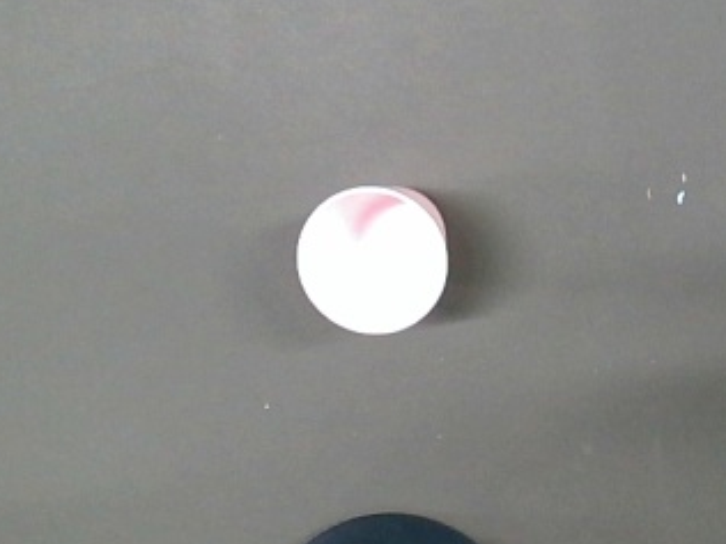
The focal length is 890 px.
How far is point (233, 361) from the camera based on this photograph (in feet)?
1.880

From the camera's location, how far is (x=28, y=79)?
1.829 ft

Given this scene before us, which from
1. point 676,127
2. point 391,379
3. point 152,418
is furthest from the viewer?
point 152,418

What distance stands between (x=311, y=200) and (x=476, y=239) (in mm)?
100

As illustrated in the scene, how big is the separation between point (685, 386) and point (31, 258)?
0.409 m

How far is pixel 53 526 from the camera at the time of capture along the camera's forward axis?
0.625 m

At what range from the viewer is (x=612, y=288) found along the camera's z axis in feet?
1.684

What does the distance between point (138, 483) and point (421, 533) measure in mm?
189

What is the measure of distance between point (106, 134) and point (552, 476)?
1.114 feet

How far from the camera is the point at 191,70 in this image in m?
0.536

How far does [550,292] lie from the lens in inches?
20.55

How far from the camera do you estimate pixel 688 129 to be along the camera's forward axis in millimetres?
484

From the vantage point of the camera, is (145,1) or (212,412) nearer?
(145,1)

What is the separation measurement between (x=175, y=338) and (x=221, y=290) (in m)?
0.044

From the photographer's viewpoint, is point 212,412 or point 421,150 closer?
point 421,150

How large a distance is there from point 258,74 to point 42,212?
16.0 centimetres

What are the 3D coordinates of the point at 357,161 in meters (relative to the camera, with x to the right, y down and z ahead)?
(-0.002, -0.064, 0.529)

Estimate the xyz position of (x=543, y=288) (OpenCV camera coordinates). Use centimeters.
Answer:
(10.8, 1.0, 52.2)

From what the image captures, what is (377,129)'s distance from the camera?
522 millimetres

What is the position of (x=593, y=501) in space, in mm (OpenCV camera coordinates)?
(146, 146, 545)

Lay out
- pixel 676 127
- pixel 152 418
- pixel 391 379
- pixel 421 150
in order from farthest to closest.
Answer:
pixel 152 418
pixel 391 379
pixel 421 150
pixel 676 127

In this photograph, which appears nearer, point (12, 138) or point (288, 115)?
point (288, 115)

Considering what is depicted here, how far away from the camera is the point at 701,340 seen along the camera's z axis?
509mm
